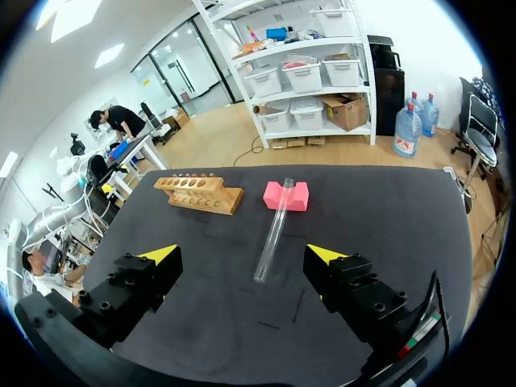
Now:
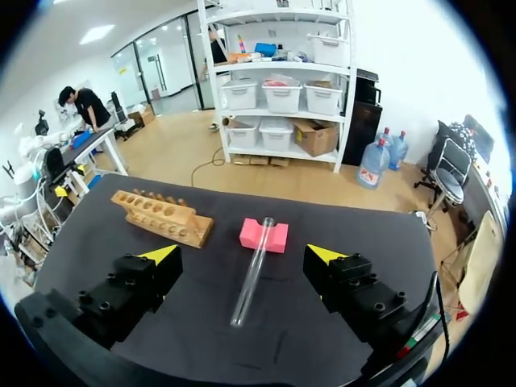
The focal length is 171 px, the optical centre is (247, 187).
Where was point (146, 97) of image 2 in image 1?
[176, 102]
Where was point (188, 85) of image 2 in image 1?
[215, 83]
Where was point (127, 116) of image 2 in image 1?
[162, 122]
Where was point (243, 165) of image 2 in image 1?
[282, 149]
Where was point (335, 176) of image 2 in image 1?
[373, 148]
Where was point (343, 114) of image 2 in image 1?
[367, 84]
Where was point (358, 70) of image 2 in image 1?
[369, 36]
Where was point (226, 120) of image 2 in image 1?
[256, 108]
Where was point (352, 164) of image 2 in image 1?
[387, 134]
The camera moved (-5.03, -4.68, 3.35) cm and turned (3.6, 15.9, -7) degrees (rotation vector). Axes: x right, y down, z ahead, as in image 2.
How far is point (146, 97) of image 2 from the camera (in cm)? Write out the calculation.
In image 1: (176, 102)
Lens distortion: too large to triangulate
Estimated depth ~ 332.2 cm
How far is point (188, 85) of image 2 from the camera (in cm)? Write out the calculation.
In image 1: (215, 83)
Lens distortion: too large to triangulate
Estimated depth ~ 430.8 cm
